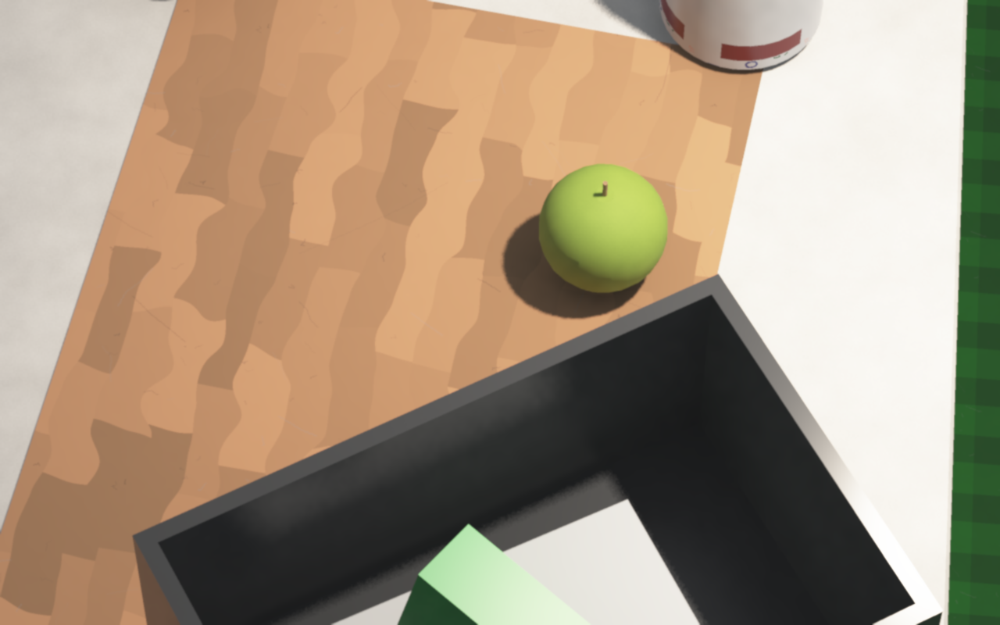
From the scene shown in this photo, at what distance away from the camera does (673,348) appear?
1755mm

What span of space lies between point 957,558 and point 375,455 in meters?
1.032

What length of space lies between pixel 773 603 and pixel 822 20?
1.153ft

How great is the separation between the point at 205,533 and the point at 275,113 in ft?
1.077

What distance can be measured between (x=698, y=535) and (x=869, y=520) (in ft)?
0.484

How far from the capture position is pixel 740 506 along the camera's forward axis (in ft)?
5.919

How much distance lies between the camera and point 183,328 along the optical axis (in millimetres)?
1861

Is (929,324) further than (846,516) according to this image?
Yes

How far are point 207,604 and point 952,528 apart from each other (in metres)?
1.039

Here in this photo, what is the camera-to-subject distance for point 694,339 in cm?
175.7

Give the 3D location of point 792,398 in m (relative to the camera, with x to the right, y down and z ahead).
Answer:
(0.133, 0.039, 1.700)

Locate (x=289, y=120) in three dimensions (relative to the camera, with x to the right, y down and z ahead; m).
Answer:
(-0.109, -0.099, 1.929)

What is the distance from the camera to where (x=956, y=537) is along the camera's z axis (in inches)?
104.57

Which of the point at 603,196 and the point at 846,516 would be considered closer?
the point at 846,516

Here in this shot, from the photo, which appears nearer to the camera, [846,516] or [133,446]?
[846,516]

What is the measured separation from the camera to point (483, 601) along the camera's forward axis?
1.666 meters

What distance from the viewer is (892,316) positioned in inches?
73.53

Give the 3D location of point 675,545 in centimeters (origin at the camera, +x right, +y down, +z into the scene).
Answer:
(8.4, 11.2, 179.2)

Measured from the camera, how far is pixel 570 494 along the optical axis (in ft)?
5.929

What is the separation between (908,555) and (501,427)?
0.704ft

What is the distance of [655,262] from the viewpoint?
1849 millimetres
